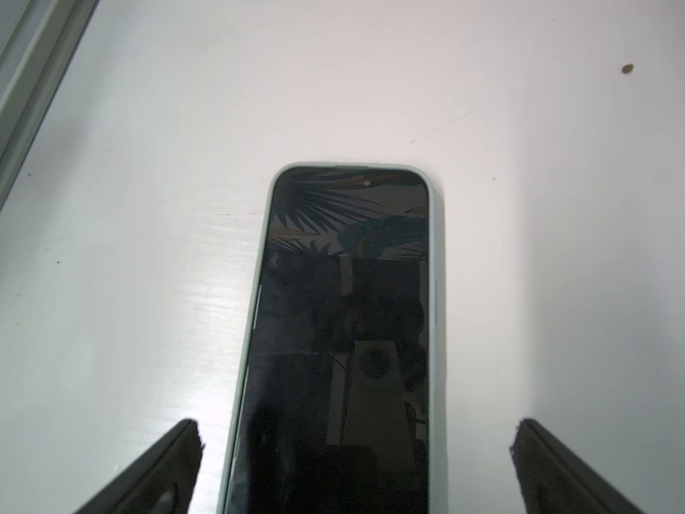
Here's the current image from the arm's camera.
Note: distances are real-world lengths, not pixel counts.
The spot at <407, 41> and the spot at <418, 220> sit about 11 cm from each other.
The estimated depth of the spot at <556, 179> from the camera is 15 cm.
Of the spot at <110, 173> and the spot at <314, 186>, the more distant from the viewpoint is the spot at <110, 173>.
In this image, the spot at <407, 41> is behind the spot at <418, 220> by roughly 4 cm.
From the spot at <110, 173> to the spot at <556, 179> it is 22 cm.
